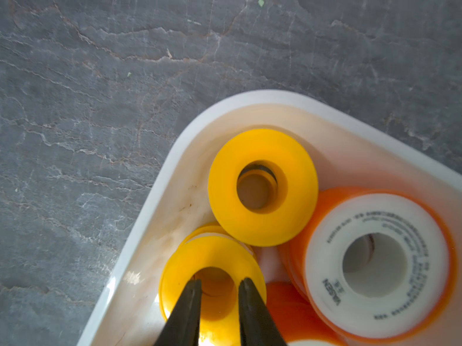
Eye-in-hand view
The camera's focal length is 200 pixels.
Please estimate how far the seated yellow spool at [175, 287] lies ahead of the gripper tips along its pointing axis. Tell me briefly.
About 0.3 inches.

Determine the displacement, expressed in the gripper frame, that brings the fingertips to the storage box at [156, 196]. Reply in plain English.
Should be 1.1 inches to the left, 1.6 inches up and 0.5 inches forward.

I need to center on the seated yellow spool at [175, 287]. Shift left or right? Answer in a sentence.
The answer is left.

